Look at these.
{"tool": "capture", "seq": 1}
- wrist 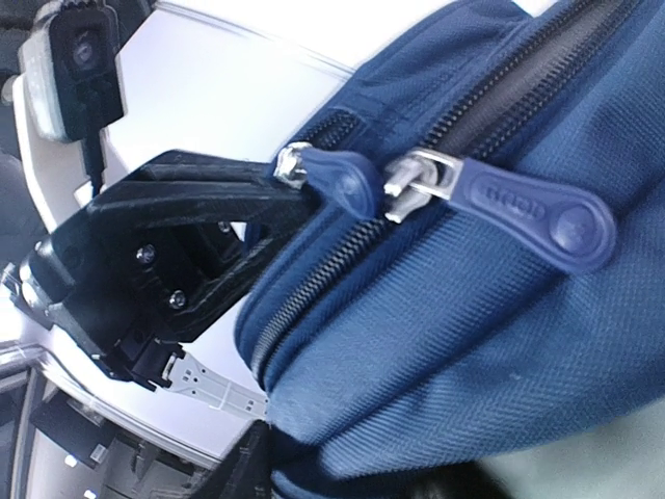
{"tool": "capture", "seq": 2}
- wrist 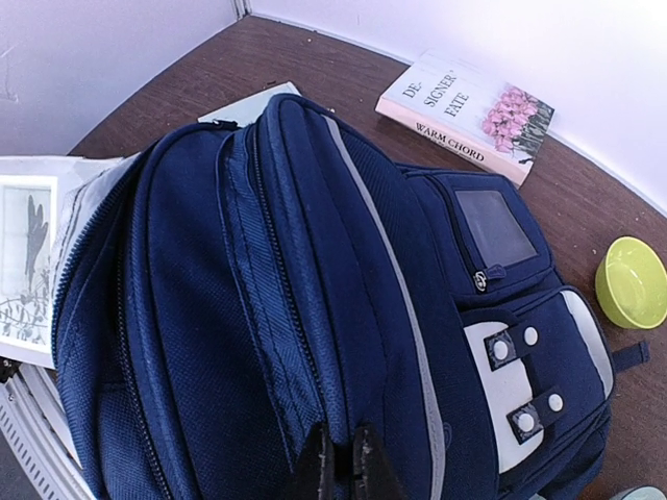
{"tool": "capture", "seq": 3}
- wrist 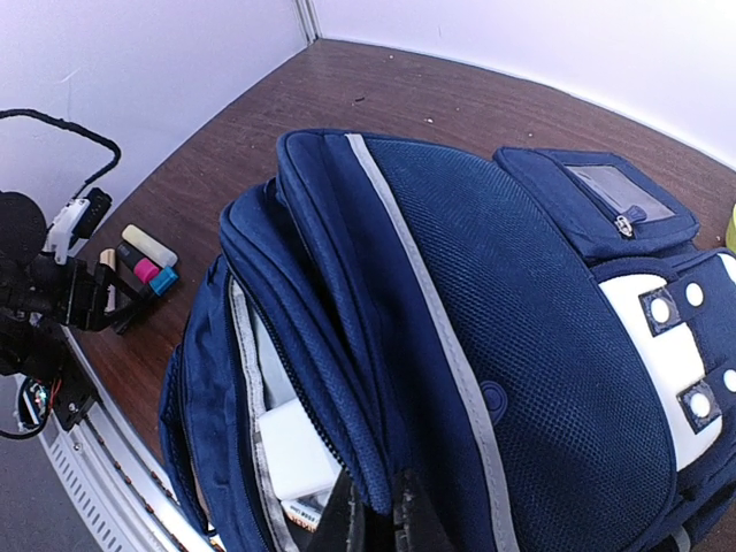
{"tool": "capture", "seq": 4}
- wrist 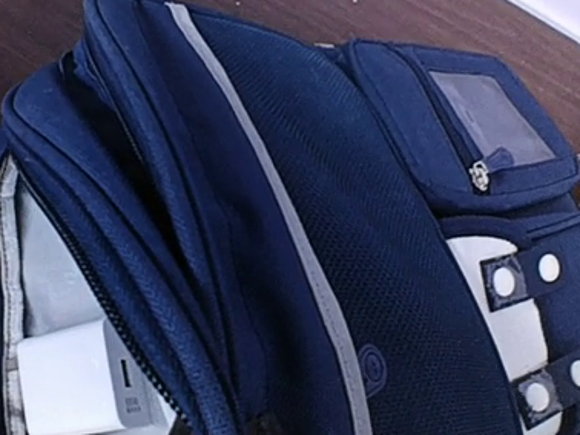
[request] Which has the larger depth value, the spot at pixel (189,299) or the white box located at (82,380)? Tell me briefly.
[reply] Farther: the white box located at (82,380)
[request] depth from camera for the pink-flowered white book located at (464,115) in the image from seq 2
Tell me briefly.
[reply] Close to 42.5 cm.
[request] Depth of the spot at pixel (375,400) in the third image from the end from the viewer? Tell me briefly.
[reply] 9.0 cm or so.
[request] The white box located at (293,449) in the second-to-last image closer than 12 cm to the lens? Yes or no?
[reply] no
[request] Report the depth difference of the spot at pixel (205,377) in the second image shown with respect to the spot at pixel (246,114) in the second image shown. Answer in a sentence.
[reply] My estimate is -37.6 cm.
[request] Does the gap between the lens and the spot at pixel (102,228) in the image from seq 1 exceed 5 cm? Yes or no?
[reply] yes
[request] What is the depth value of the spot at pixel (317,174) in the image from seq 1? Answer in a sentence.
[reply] I'd say 8.4 cm.
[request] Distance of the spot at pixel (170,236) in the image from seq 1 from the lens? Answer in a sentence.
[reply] I'd say 12.2 cm.
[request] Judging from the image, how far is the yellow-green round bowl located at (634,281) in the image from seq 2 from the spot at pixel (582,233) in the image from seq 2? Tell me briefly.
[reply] About 9.7 cm, straight-line.
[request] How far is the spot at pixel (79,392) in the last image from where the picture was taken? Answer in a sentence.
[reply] I'd estimate 19.9 cm.
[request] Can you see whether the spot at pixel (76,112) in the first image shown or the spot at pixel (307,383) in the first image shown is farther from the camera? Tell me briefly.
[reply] The spot at pixel (76,112) in the first image shown.
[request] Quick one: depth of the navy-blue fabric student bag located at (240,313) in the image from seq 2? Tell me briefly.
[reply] Estimated at 9.9 cm.
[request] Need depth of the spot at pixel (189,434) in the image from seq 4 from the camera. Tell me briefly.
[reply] Close to 8.3 cm.
